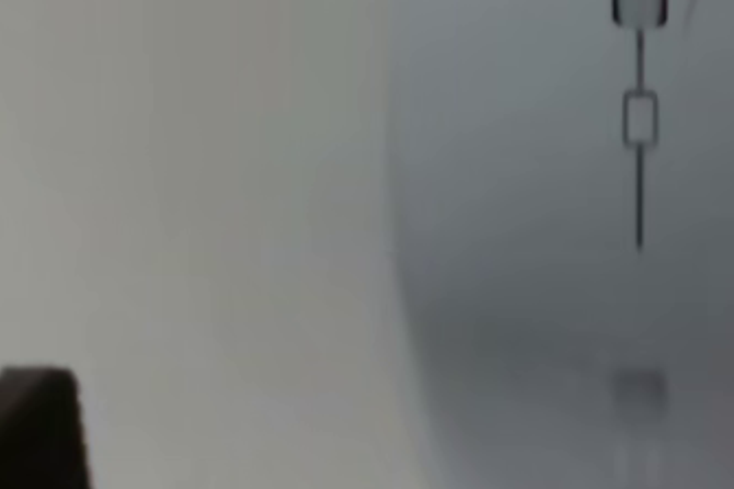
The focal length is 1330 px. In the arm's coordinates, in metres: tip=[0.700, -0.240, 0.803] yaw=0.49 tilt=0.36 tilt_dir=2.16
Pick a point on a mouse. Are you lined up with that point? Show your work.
Mouse: at (640, 211)
Spot straight below the gripper: (523, 298)
Offset right in the image ~ 0.014 m
Offset up in the image ~ 0.012 m
Image right, in the arm's axes = (cos(yaw), sin(yaw)) = (cos(0.49), sin(0.49)) = (0.882, 0.471)
Image up, in the arm's axes = (-sin(yaw), cos(yaw)) = (-0.471, 0.882)
Move = offset right * image right + offset up * image up = 0.014 * (0.882, 0.471) + 0.012 * (-0.471, 0.882) = (0.007, 0.017) m
Target = tip + move = (0.700, -0.240) + (0.007, 0.017) = (0.707, -0.223) m
Distance to move = sqrt(0.007**2 + 0.017**2) = 0.018 m
Lined up (within 0.02 m)? 0.018 < 0.02, so yes
